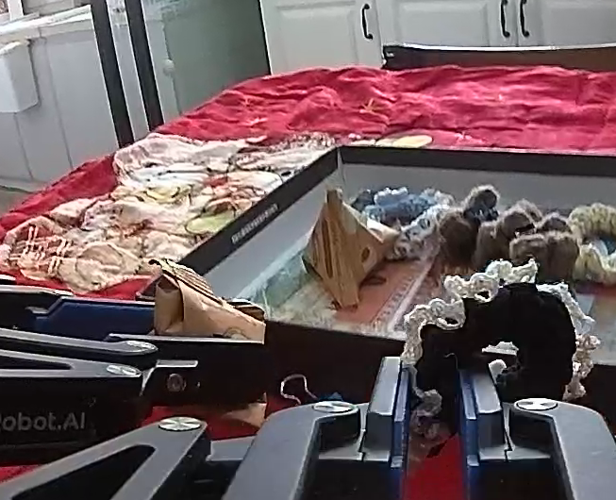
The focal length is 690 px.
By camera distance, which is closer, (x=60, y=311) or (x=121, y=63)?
(x=60, y=311)

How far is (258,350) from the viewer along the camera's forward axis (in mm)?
214

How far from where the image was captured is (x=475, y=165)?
0.450 metres

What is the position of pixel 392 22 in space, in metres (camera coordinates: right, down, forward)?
(0.247, -0.693, 2.057)

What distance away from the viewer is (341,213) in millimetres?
366

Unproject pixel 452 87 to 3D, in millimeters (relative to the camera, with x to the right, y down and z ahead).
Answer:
(153, -175, 732)

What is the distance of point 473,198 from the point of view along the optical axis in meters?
0.383

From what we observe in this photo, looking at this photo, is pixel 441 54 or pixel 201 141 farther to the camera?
pixel 441 54

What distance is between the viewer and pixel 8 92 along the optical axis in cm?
287.8

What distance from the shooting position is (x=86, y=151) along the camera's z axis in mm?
2829

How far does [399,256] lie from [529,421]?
30.7 cm

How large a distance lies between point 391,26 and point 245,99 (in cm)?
138.9

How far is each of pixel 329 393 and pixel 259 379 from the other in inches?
3.55

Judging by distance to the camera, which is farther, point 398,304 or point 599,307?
point 398,304

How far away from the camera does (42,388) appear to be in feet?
0.447

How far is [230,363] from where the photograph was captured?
20.6cm

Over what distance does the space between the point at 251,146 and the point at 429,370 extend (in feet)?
1.779

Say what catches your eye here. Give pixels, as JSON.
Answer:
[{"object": "blue binder clip", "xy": [333, 397]}]
